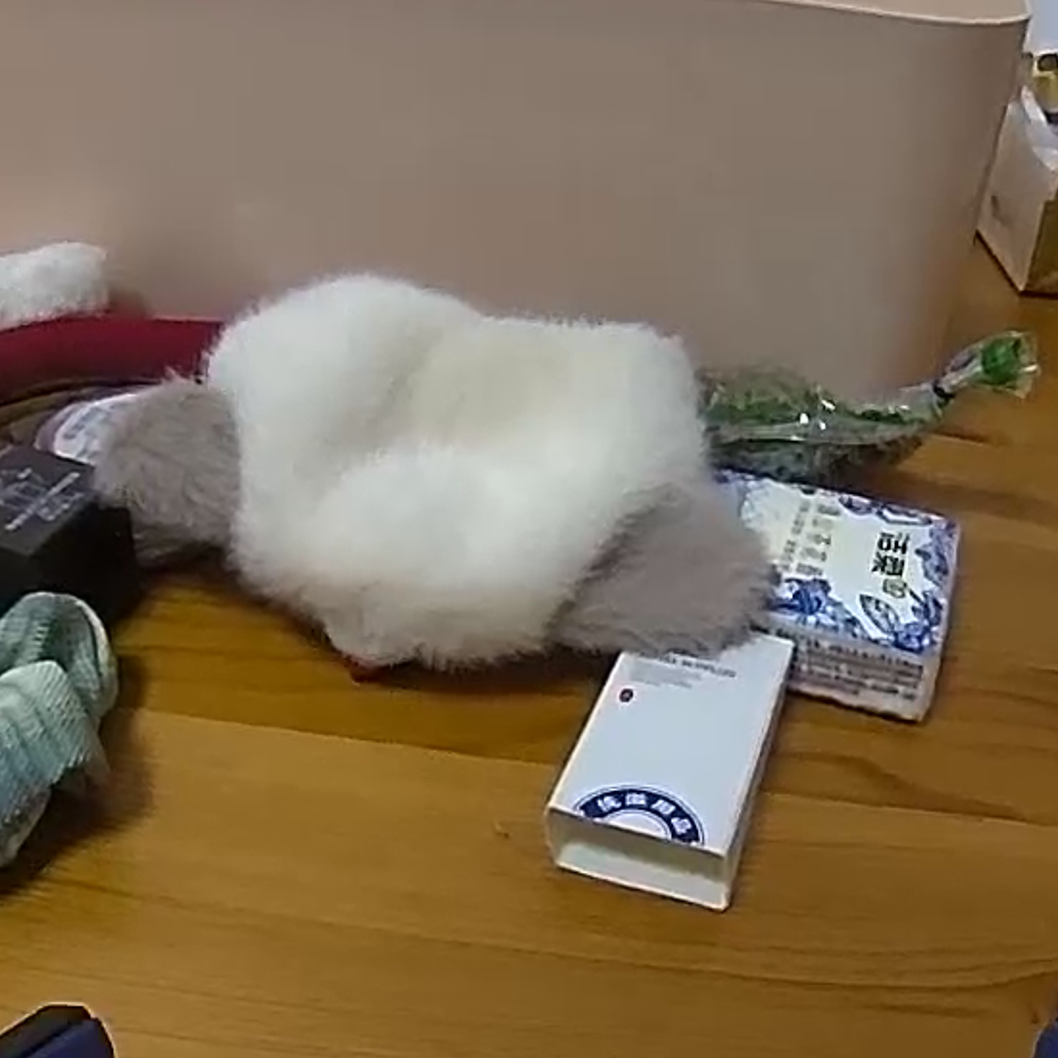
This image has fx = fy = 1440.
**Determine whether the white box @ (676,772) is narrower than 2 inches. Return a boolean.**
true

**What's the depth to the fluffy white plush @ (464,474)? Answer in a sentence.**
The camera sees the fluffy white plush @ (464,474) at a depth of 10.4 inches.

